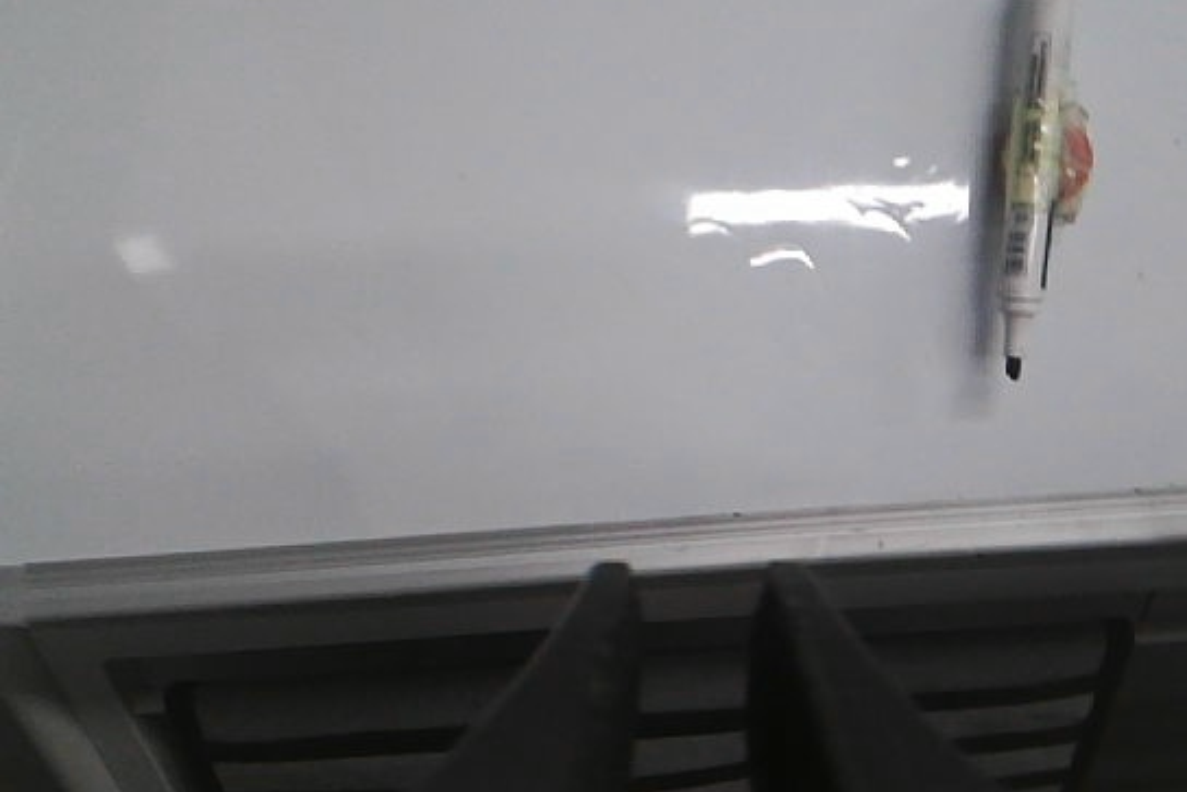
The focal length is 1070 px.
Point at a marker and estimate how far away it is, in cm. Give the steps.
Pixel: (1035, 132)
Endpoints: (1004, 159), (1058, 164)
Size in pixels = √((1058 − 1004)² + (164 − 159)²) = 54 px
Physical size ≈ 1.6 cm
Depth = focal length × physical size / size in pixels = 1070 × 1.6 / 54 = 31.7 cm
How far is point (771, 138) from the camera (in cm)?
35.1
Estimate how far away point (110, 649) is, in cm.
36.3
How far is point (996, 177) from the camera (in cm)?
35.6
